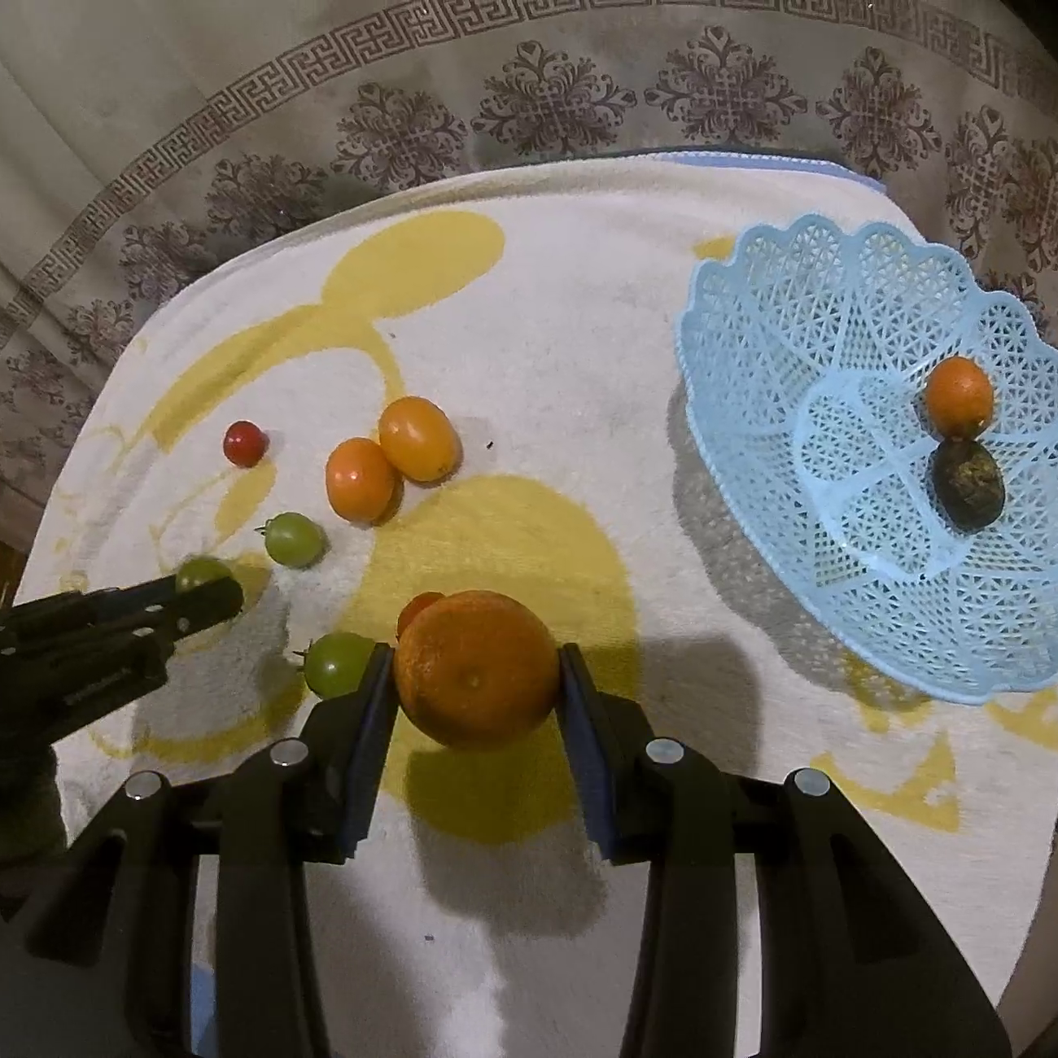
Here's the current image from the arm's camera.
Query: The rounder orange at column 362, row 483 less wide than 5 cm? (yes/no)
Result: Yes
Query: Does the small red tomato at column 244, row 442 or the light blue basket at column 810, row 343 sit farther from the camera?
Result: small red tomato
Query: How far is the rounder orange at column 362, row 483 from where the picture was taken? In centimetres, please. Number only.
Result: 22.7
